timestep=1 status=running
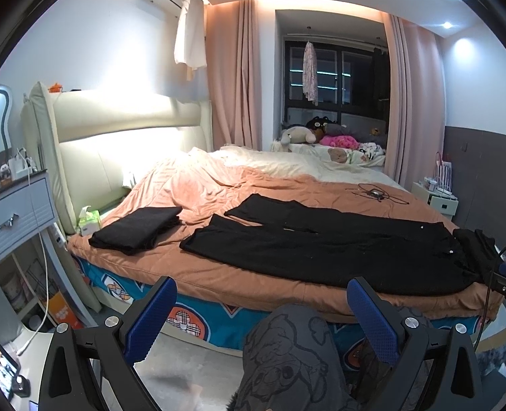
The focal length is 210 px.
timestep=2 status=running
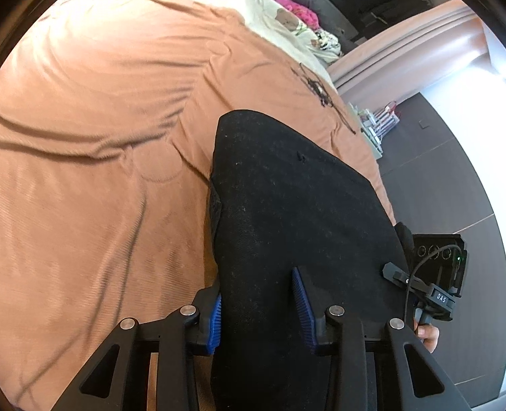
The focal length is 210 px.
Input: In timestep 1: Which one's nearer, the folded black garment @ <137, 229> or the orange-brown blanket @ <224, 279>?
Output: the orange-brown blanket
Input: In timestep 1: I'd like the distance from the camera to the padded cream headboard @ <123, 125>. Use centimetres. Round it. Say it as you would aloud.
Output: eighty-three centimetres
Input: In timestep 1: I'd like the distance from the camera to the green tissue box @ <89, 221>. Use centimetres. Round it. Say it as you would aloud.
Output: fifty-seven centimetres
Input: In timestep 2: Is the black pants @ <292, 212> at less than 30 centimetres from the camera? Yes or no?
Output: yes
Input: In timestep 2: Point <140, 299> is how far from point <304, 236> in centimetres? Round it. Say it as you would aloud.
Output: thirteen centimetres
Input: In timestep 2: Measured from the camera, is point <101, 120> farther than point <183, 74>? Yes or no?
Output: no
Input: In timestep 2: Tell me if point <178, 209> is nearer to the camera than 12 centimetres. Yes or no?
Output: no
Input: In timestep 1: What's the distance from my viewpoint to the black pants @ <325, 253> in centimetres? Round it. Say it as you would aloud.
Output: fifty-one centimetres
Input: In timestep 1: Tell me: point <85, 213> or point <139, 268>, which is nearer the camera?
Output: point <139, 268>
